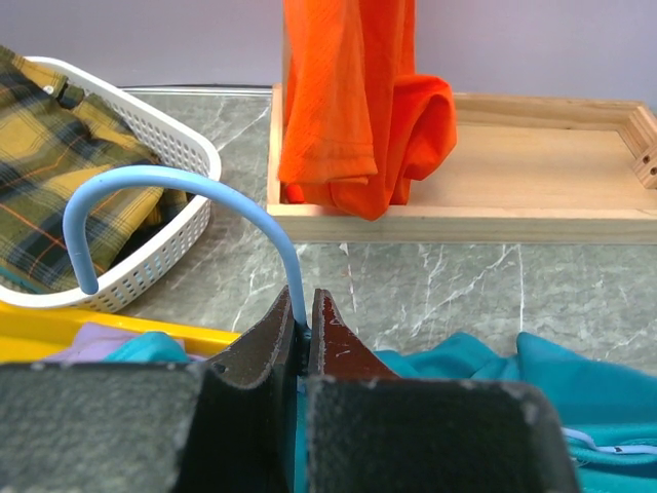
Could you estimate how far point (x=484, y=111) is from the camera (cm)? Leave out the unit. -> 60.2
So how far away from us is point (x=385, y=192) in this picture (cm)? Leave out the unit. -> 38.4
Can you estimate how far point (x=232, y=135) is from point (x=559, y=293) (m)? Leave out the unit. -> 0.470
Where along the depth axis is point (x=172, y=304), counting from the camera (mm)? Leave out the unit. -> 417
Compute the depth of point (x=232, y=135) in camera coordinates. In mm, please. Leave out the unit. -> 570
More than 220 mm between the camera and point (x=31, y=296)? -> Yes.
